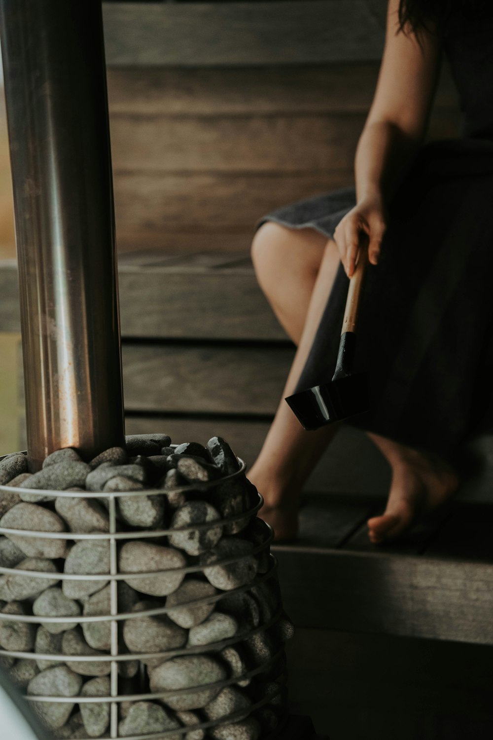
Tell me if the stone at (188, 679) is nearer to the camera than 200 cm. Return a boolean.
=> true
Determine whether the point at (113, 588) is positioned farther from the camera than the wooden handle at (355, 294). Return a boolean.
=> false
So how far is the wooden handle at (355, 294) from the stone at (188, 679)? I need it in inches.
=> They're about 25.6 in apart.
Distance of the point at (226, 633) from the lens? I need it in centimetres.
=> Around 166.8 cm.
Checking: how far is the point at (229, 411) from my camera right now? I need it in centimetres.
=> Somewhere near 282.1 cm.
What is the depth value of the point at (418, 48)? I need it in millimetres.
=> 2463 mm.
